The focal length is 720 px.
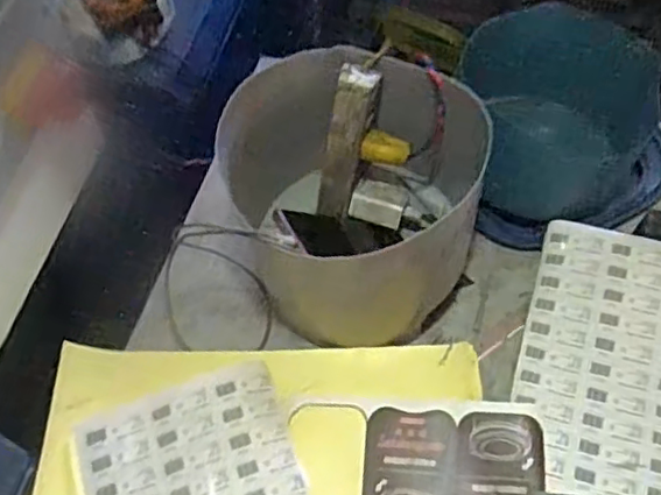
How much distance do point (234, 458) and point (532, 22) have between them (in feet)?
1.853

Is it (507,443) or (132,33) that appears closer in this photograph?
(507,443)

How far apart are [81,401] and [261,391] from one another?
0.163 m

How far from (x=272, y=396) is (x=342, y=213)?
184mm

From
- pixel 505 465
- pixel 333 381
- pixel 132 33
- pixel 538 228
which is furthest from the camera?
pixel 132 33

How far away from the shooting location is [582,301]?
0.675m

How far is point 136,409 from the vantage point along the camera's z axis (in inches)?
25.82

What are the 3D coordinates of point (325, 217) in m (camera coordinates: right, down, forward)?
(-0.004, -0.030, 0.701)

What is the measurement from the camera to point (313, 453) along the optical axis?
624 mm

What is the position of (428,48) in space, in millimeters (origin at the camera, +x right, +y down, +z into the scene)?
(212, -430, 1542)

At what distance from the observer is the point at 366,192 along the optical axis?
690mm

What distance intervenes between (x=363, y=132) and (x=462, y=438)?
0.286m

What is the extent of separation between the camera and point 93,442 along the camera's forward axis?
647 millimetres

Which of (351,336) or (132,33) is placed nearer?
(351,336)

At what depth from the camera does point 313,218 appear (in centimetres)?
70.1

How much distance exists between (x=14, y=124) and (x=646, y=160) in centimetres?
62.3

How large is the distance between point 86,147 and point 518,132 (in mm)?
458

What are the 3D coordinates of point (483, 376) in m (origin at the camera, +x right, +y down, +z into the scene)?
(0.146, 0.124, 0.681)

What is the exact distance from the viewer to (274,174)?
63.8cm

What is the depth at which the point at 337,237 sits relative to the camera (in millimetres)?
706

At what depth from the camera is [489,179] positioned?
798 millimetres

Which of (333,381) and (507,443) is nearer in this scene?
(507,443)

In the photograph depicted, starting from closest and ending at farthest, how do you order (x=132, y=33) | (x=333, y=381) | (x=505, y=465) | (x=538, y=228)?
(x=505, y=465)
(x=333, y=381)
(x=538, y=228)
(x=132, y=33)
